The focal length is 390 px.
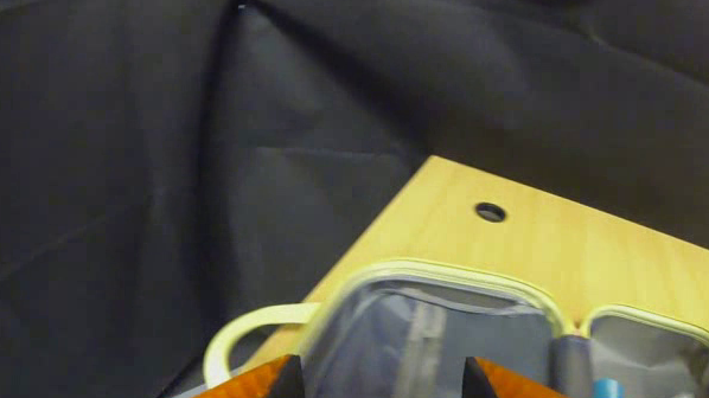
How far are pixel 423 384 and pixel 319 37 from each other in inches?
28.35

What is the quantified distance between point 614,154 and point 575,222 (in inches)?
6.97

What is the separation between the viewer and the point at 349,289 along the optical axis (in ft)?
1.387

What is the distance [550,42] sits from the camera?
52.6cm

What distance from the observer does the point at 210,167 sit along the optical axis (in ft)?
3.001

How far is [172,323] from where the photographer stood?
97.8cm

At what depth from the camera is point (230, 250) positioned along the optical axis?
1061 millimetres

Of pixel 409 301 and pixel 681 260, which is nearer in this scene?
pixel 409 301

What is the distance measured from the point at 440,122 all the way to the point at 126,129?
63.8 centimetres

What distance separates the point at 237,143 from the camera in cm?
88.0

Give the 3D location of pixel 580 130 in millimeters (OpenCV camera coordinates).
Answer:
(411, -145, 597)

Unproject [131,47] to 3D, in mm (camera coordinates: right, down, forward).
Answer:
(-432, -322, 577)

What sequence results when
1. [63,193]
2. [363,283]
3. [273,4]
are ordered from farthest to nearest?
[273,4] > [63,193] > [363,283]

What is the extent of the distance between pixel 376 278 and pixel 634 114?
0.551m

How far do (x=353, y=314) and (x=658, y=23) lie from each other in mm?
684

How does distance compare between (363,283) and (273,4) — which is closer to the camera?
(363,283)

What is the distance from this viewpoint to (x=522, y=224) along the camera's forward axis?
0.658 metres

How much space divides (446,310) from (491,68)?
1.564ft

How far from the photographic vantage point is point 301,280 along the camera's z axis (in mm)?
1064

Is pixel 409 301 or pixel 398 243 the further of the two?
pixel 398 243

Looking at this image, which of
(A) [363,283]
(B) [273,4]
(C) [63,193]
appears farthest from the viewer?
(B) [273,4]

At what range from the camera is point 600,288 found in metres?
0.531

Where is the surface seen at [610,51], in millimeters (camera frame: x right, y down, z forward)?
(418, -285, 482)
